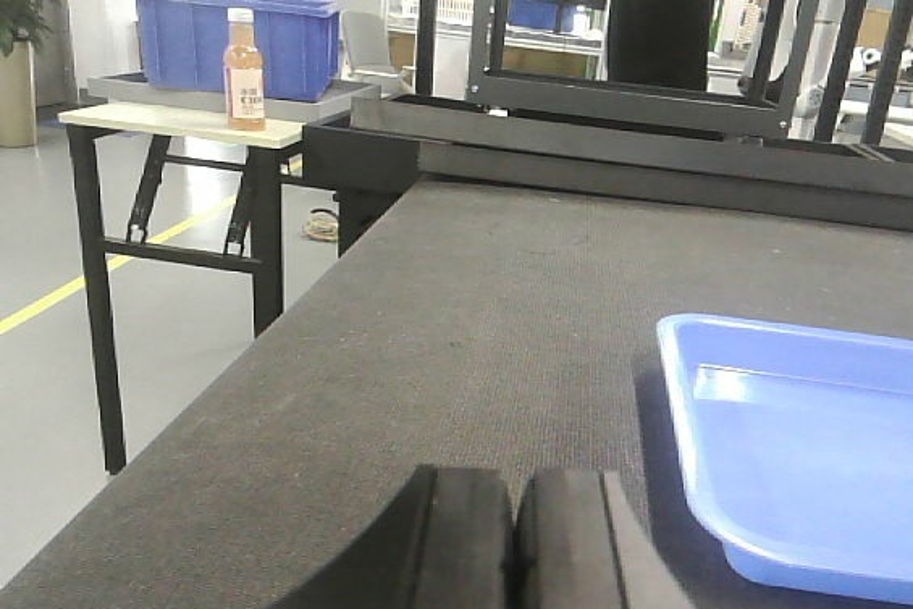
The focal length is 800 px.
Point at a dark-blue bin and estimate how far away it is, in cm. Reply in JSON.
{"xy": [196, 41], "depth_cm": 138.7}
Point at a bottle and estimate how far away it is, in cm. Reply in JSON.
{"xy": [244, 70], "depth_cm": 127.6}
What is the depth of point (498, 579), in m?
0.086
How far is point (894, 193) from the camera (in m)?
0.950
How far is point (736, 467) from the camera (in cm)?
43.2
